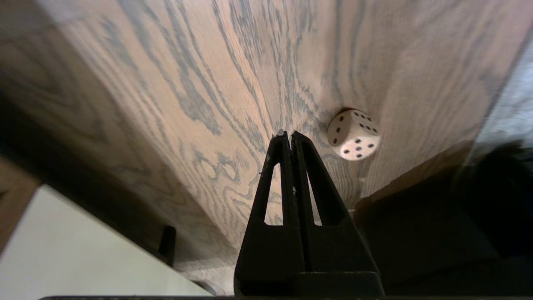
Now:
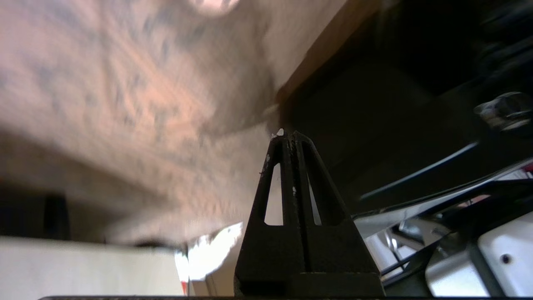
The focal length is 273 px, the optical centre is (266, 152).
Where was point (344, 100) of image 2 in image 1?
[421, 232]
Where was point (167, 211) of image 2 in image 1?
[229, 265]
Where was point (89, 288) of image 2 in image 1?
out of view
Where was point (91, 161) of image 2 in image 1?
[209, 214]
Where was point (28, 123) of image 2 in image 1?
[195, 183]
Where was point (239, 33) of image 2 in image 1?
[353, 163]
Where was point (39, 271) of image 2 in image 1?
[165, 290]
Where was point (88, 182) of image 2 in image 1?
[196, 226]
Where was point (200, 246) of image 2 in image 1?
out of view
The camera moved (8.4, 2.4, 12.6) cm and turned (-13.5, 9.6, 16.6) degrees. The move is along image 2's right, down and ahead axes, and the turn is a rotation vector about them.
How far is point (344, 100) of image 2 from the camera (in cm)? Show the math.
Match in image 1: (421, 232)
Lens distortion: small
With the camera's turn undone = (421, 232) rotated by (13.5, -9.6, -16.6) degrees = (369, 127)
Disparity in y = 127 - 100 = 27 px
Pixels from centre = 127 - 152 = -25 px
Depth = (focal length * move down - pixels from centre * move ahead) / disparity = (273 * 2.4 - (-25) * 12.6) / 27 = (655.2 - (-315)) / 27 = 970.2 / 27 = 35.9 cm
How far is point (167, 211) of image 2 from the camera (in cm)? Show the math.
Match in image 1: (229, 265)
Lens distortion: small
With the camera's turn undone = (229, 265) rotated by (13.5, -9.6, -16.6) degrees = (210, 210)
Disparity in x = 210 - 167 = 43 px
Pixels from centre = 210 - 266 = -56 px
Depth = (focal length * move right - pixels from centre * move ahead) / disparity = (273 * 8.4 - (-56) * 12.6) / 43 = (2293.2 - (-705.6)) / 43 = 2998.8 / 43 = 69.7 cm
